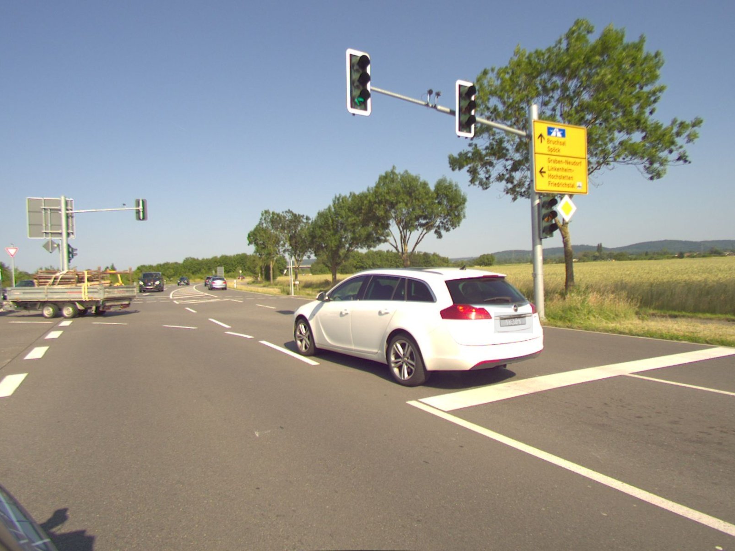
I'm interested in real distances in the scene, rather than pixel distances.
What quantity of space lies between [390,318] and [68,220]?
2813cm

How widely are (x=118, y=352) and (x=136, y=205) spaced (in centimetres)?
2316

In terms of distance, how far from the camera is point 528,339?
481cm

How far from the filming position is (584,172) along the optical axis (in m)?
14.0

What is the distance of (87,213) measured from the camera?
27417 millimetres

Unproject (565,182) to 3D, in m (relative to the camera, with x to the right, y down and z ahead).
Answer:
(5.90, -2.71, 13.65)

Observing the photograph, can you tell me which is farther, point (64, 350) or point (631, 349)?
point (64, 350)

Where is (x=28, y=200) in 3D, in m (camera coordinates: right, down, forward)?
(-19.53, -4.18, 26.42)

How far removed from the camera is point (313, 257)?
2241 inches

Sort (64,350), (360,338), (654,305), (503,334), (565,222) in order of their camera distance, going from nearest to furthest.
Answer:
1. (503,334)
2. (360,338)
3. (64,350)
4. (565,222)
5. (654,305)

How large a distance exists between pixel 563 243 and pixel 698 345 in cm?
1421

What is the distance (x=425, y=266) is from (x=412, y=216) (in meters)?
25.7

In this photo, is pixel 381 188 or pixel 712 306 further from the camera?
pixel 381 188

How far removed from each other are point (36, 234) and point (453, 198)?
86.4ft

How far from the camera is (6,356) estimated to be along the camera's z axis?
853 cm

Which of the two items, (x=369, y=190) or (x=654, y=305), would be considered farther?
(x=369, y=190)

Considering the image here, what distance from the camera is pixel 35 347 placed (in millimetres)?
9642

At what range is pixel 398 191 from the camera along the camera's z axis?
31.9 m

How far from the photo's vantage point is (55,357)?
27.7ft

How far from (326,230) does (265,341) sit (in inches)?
1442

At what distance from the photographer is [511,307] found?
484 centimetres

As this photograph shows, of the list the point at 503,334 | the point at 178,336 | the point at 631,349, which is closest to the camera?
the point at 503,334

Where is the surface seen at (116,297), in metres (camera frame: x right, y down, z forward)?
(-8.46, 0.74, 15.50)
